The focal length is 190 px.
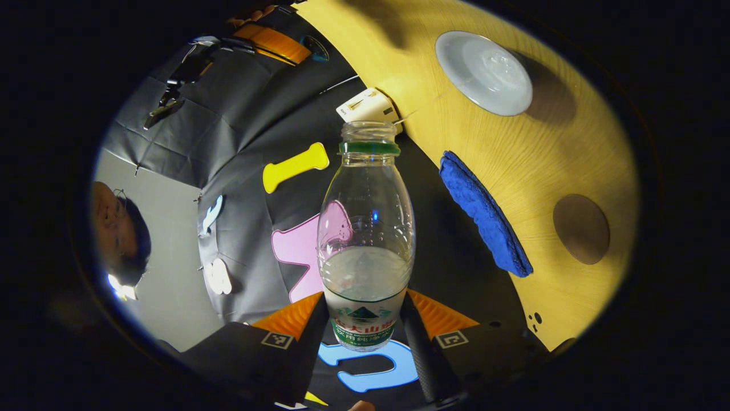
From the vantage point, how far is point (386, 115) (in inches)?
19.16

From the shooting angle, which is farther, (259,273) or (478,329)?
(259,273)

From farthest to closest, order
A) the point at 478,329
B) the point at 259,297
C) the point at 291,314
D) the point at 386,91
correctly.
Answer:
1. the point at 259,297
2. the point at 386,91
3. the point at 291,314
4. the point at 478,329

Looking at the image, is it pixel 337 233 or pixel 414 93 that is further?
pixel 414 93

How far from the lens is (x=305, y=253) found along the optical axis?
1.769 feet

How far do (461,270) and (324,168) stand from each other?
0.571 meters

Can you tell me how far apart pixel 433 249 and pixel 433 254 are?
1.7 cm

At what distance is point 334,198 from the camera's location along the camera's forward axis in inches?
3.78

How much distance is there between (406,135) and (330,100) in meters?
0.420

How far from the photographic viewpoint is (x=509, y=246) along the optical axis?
26.4 cm

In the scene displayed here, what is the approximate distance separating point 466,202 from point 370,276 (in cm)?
39.3

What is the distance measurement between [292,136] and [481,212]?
819mm

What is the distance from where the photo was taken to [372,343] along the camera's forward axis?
121mm

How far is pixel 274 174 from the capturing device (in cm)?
71.0

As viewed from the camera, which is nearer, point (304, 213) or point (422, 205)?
point (422, 205)

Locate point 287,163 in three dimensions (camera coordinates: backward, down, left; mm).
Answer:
(-706, -217, 340)

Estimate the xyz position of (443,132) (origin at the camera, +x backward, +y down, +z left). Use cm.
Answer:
(-34.5, -18.8, -16.3)

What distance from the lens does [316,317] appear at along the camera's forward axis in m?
0.102

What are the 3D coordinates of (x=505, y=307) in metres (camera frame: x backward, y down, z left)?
(-0.342, 0.324, -0.396)

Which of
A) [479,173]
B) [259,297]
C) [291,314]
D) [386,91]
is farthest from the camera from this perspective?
[259,297]

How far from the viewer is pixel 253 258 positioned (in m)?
0.603

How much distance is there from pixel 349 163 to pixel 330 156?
1.975 ft

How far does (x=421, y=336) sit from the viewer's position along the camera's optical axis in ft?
0.255
